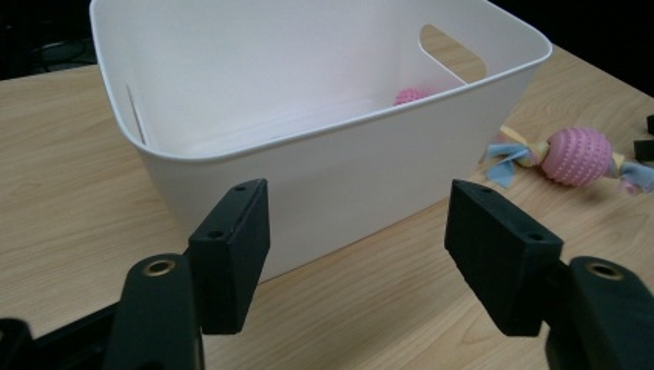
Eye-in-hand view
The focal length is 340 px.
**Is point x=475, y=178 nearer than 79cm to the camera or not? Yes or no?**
yes

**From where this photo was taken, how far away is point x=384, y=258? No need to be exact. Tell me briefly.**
It's about 27cm away.

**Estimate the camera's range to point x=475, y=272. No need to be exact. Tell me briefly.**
Somewhere near 9cm.

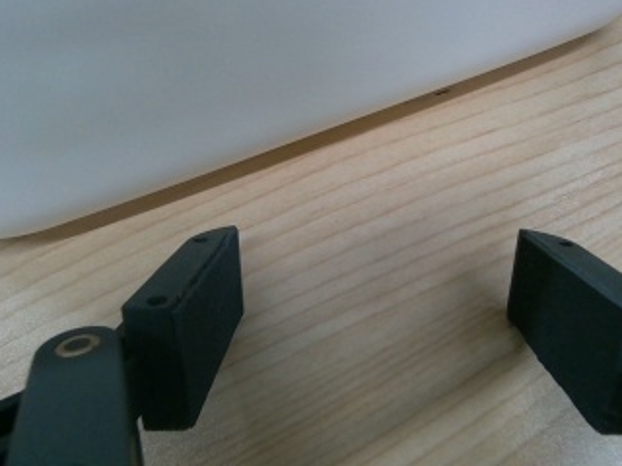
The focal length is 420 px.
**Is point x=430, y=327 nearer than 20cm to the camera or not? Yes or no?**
yes

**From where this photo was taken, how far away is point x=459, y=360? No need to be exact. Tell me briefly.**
It's about 10cm away.

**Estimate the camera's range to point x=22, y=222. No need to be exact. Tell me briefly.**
Somewhere near 11cm.

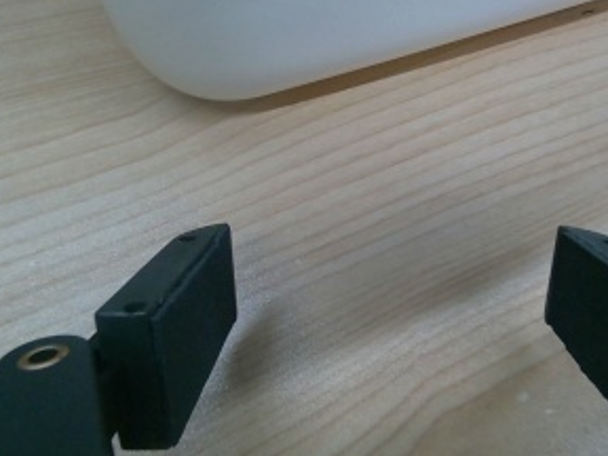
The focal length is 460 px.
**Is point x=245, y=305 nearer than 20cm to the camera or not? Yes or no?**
yes

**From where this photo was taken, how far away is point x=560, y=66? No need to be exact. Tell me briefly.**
It's about 15cm away.

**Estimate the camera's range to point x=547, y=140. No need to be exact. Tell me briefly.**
Somewhere near 13cm.

